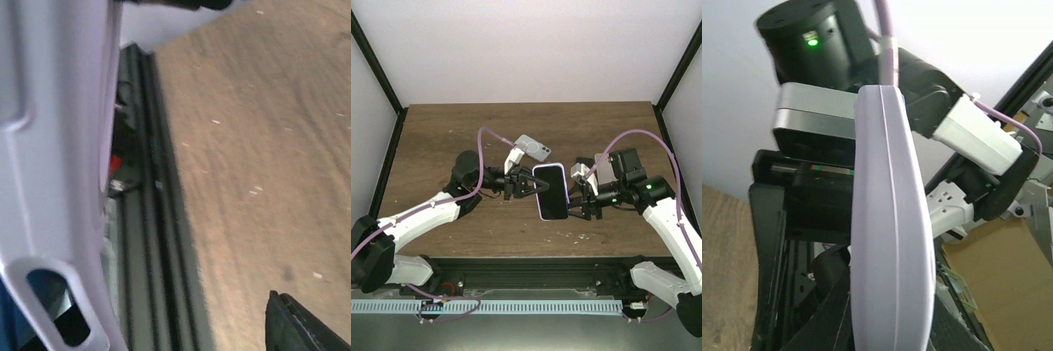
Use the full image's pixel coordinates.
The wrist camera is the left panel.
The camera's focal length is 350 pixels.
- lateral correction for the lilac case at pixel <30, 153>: left
